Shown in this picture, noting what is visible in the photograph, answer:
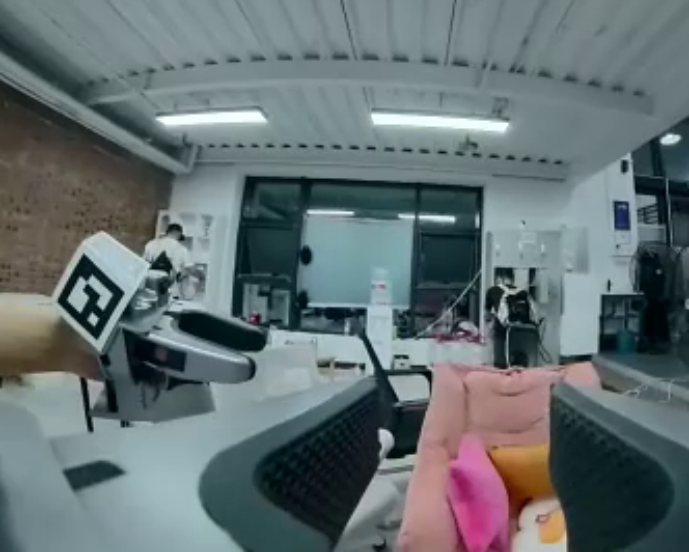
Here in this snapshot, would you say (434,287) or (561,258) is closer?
(561,258)

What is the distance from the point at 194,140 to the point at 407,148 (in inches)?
118.52

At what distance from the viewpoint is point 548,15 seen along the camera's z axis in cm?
125.0

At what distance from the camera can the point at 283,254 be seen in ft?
15.568

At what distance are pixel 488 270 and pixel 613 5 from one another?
318.7 centimetres

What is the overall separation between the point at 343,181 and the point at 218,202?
181.5cm

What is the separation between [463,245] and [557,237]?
129.7 cm

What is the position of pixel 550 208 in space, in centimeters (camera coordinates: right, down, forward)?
(271.4, -88.9, 350.9)

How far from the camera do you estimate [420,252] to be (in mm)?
4228

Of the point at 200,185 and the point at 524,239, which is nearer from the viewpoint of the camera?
the point at 524,239

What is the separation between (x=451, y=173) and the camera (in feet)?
12.719

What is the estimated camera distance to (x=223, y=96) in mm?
3014

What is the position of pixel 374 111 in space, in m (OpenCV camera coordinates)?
(0.180, -1.323, 2.365)

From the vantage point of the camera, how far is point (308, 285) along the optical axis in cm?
463.5

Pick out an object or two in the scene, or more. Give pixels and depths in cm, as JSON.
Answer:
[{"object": "magenta pillow", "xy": [474, 499], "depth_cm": 69.2}]

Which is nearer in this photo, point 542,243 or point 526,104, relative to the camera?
point 526,104

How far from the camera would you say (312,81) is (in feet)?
7.591

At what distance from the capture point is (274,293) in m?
4.802
